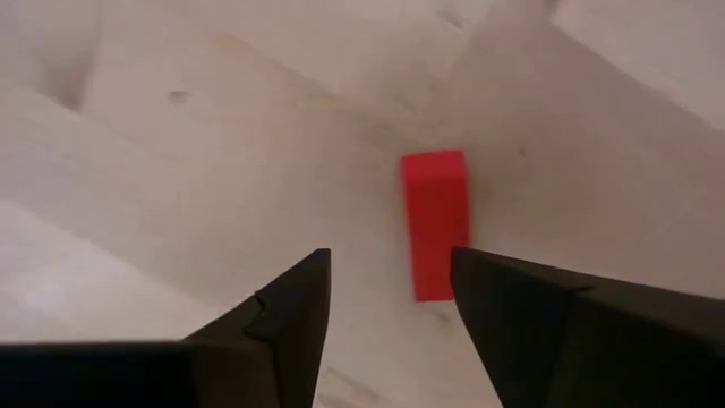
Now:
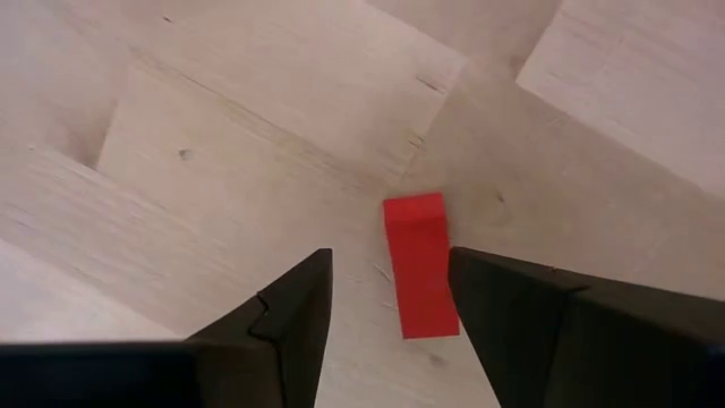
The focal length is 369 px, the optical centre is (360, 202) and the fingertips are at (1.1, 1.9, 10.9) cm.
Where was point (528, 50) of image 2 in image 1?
out of view
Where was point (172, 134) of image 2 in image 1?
[166, 74]
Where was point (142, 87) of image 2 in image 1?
[129, 20]
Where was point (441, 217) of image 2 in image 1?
[461, 177]
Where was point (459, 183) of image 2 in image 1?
[480, 134]
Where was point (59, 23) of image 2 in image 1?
out of view
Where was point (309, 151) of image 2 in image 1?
[317, 95]
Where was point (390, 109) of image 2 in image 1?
[407, 50]
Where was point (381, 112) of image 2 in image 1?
[397, 53]
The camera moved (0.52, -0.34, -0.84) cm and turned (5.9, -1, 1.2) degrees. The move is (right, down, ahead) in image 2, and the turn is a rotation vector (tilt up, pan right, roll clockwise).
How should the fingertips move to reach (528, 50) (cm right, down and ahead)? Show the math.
Match in image 1: out of view, so can't triangulate
Estimated depth ≈ 10.9 cm
Right of the camera = (x − centre x) × depth ÷ focal length = (528 − 360) × 10.9 ÷ 369 = 5.0 cm
Down from the camera = (y − centre y) × depth ÷ focal length = (50 − 202) × 10.9 ÷ 369 = -4.5 cm
Offset = (right, down, depth) − fingertips = (5.0, -4.5, 10.9) − (1.1, 1.9, 10.9) = (3.9, -6.4, 0.0) cm
Between the fingers? no
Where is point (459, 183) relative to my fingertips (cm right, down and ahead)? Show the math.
Match in image 1: (480, 134)
Lens distortion: small
Corrected for the turn = (480, 134) rotated by (-5.9, 1, -1.2) degrees = (484, 170)
Disparity in x = 484 − 459 = 25 px
Pixels from centre = 484 − 360 = 124 px
Depth = (focal length × move right − pixels from centre × move ahead) ÷ disparity = (369 × 0.52 − 124 × (-0.84)) ÷ 25 = (191.88 − (-104.16)) ÷ 25 = 296.04 ÷ 25 = 11.8 cm
Right of the camera = (x − centre x) × depth ÷ focal length = (459 − 360) × 11.8 ÷ 369 = 3.2 cm
Down from the camera = (y − centre y) × depth ÷ focal length = (183 − 202) × 11.8 ÷ 369 = -0.6 cm
Offset = (right, down, depth) − fingertips = (3.2, -0.6, 11.8) − (1.1, 1.9, 10.9) = (2.1, -2.5, 0.9) cm
Between the fingers? no
